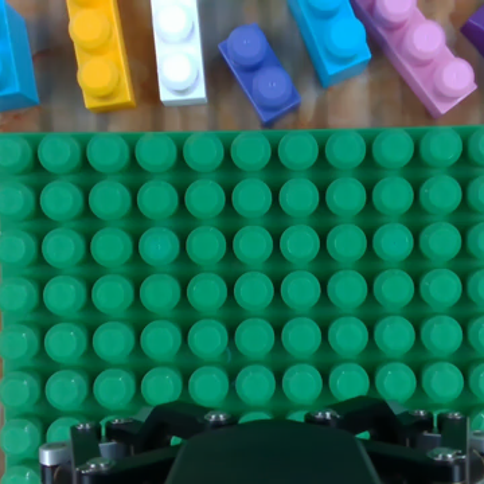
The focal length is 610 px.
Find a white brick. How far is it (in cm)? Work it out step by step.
Pixel: (178, 47)
Edge pixels: (157, 54), (201, 49)
Size in pixels = sqrt((201 - 157)^2 + (54 - 49)^2) = 44 px
Actual size ≈ 3.0 cm
Distance = focal length * actual size / size in pixels = 610 * 3.0 / 44 = 41.6 cm
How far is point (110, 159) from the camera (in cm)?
40.3
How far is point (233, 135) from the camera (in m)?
0.42
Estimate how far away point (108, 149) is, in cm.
40.3
